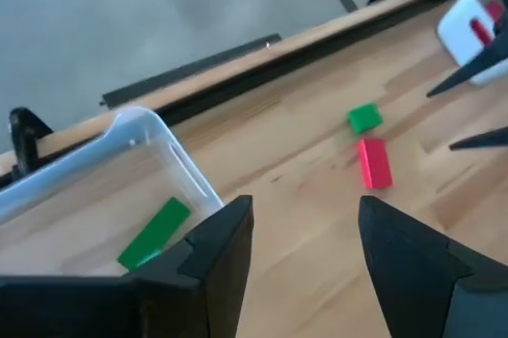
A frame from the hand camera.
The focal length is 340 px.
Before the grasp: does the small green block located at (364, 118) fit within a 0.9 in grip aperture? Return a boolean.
false
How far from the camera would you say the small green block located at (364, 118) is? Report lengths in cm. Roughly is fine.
42 cm
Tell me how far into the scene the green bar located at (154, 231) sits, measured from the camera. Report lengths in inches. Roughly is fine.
13 in
